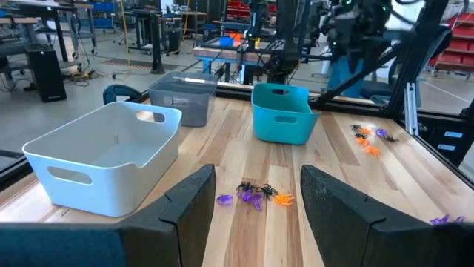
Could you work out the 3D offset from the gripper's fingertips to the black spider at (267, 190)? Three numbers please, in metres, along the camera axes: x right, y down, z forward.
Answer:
(0.035, 0.065, 0.263)
